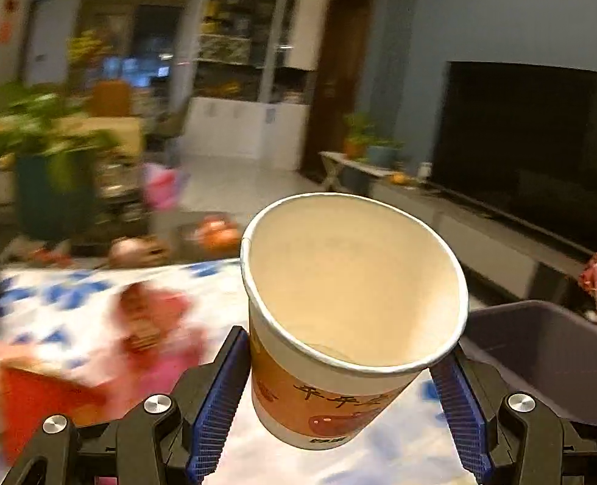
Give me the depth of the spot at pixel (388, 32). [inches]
110.6 in
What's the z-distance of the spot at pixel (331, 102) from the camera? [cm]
387.8 cm
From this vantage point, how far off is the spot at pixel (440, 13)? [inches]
86.7 in
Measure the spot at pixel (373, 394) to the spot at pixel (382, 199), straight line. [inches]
91.3 in
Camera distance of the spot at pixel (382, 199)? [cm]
232.8 cm
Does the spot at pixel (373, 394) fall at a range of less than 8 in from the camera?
Yes
